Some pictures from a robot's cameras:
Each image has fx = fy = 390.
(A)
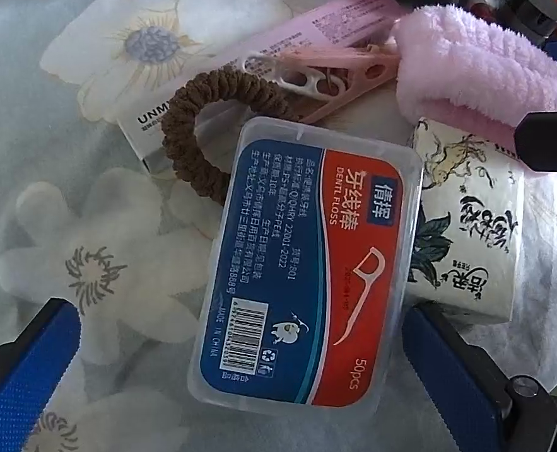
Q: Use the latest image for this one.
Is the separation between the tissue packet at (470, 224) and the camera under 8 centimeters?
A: No.
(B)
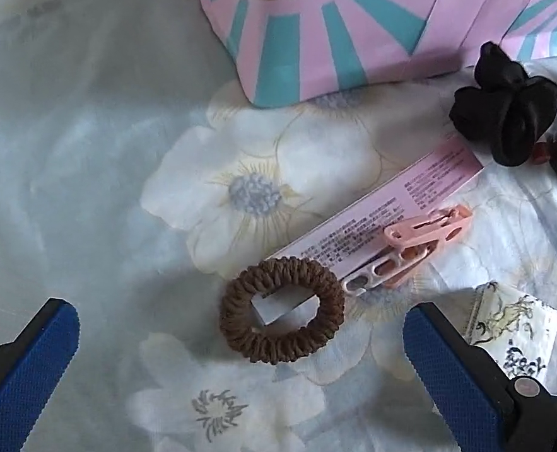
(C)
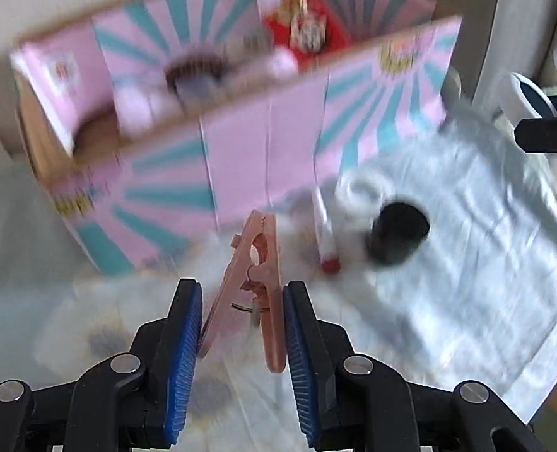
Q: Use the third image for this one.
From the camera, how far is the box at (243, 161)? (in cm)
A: 22.8
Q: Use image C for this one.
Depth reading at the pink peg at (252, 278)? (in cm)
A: 12.8
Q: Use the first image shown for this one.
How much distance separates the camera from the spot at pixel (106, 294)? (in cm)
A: 12.4
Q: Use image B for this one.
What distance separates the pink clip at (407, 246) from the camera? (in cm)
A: 16.7
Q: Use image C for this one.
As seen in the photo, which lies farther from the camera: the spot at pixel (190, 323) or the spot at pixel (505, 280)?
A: spot at pixel (505, 280)
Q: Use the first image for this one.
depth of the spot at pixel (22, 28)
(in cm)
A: 15.3
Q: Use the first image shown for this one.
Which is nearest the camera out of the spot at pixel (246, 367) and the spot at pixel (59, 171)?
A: spot at pixel (246, 367)
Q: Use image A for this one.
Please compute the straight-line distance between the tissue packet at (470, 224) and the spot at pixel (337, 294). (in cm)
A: 5.0
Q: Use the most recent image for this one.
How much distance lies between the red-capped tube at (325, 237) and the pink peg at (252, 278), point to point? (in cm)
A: 15.7
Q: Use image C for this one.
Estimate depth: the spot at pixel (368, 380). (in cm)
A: 7.5
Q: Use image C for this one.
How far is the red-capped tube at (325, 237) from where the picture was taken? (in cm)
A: 27.9
